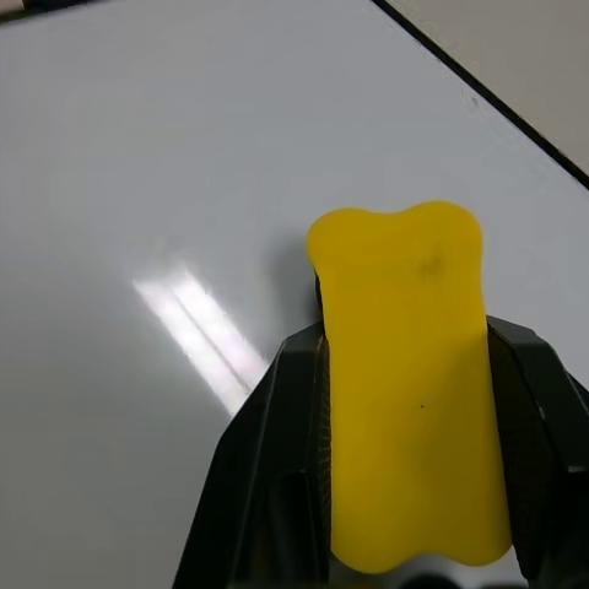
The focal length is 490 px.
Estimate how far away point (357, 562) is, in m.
0.077
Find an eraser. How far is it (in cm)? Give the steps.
Location: (409, 379)
Edges: (393, 212), (422, 553)
Size in the image = sqrt((422 - 393)**2 + (553 - 212)**2) = 342 px
True size ~ 6.1 cm
Distance from the camera = focal length * true size / size in the image = 490 * 6.1 / 342 = 8.7 cm
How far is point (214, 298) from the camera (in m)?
0.109
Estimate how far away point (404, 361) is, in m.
0.087
